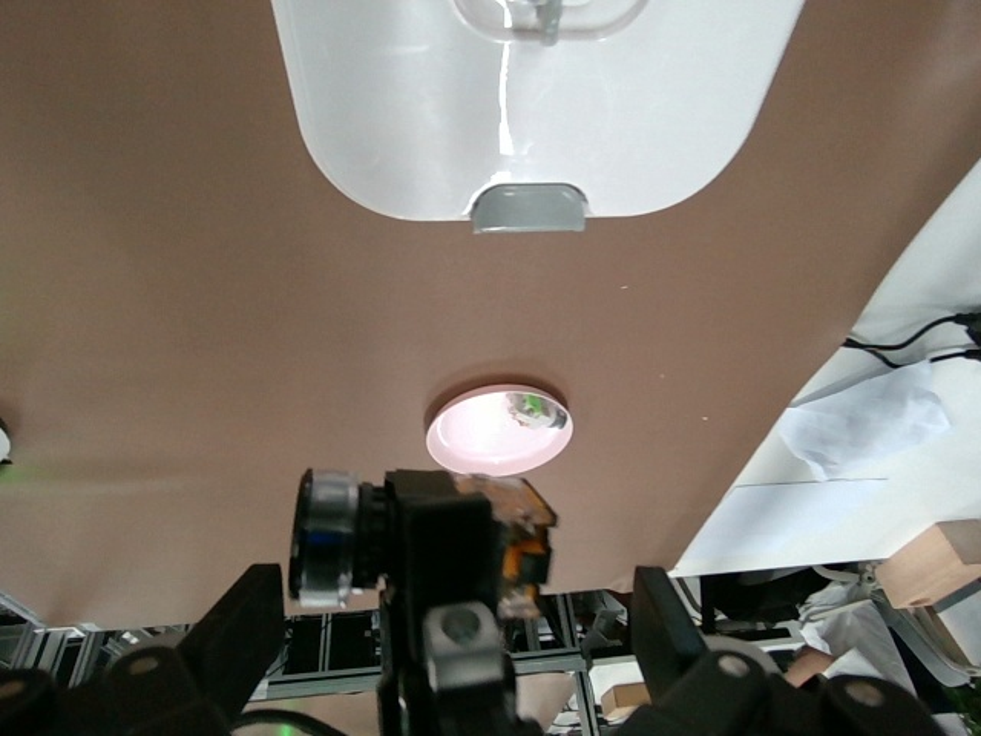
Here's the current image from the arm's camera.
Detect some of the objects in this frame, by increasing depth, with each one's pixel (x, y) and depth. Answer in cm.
- white plastic container lid: [506, 430]; 74.6 cm
- white paper sheet: [837, 434]; 86.6 cm
- white paper sheet: [762, 526]; 113.1 cm
- cardboard box: [944, 558]; 122.5 cm

